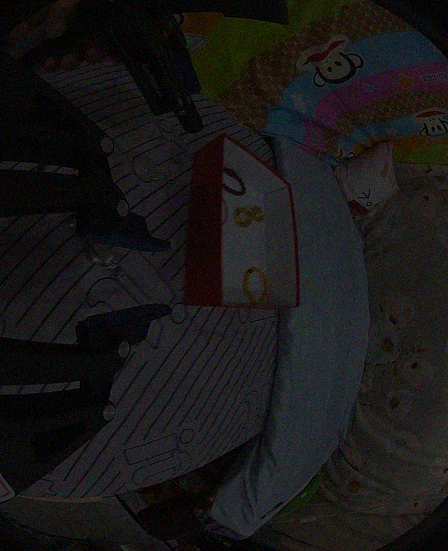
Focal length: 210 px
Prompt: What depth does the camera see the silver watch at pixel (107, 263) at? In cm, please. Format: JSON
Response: {"answer_cm": 19.7}

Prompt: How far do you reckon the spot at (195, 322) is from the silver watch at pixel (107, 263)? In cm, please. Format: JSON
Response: {"answer_cm": 13.1}

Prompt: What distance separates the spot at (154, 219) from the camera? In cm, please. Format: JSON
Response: {"answer_cm": 23.8}

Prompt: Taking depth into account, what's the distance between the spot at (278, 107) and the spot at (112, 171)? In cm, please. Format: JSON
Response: {"answer_cm": 46.9}

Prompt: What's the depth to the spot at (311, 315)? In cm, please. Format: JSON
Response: {"answer_cm": 43.9}

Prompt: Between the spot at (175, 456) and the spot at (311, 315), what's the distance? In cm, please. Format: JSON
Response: {"answer_cm": 38.6}

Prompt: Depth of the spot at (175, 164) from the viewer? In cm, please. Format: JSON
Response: {"answer_cm": 26.3}

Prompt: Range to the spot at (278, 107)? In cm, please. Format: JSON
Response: {"answer_cm": 40.5}

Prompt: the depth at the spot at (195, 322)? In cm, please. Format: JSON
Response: {"answer_cm": 26.7}

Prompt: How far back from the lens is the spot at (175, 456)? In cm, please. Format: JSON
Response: {"answer_cm": 21.4}

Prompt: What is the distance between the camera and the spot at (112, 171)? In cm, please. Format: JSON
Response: {"answer_cm": 20.3}

